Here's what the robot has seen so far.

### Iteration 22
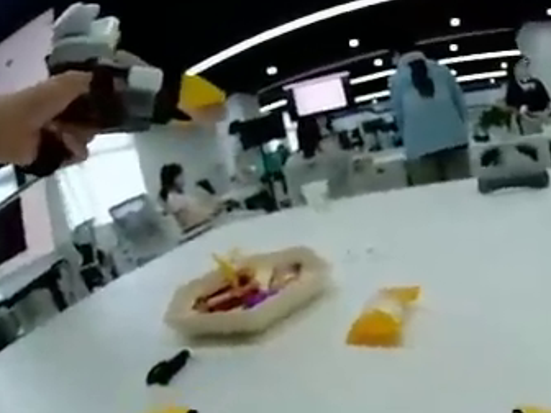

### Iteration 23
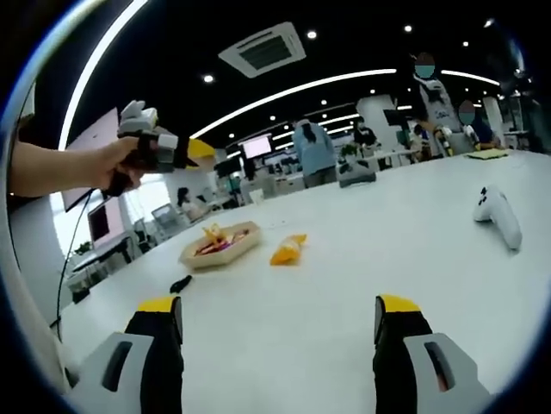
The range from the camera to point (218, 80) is eight feet.
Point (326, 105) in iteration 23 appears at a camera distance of sixteen feet.
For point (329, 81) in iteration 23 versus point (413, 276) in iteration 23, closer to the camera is point (413, 276) in iteration 23.
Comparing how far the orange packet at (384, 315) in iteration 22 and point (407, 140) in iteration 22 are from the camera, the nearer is the orange packet at (384, 315) in iteration 22.
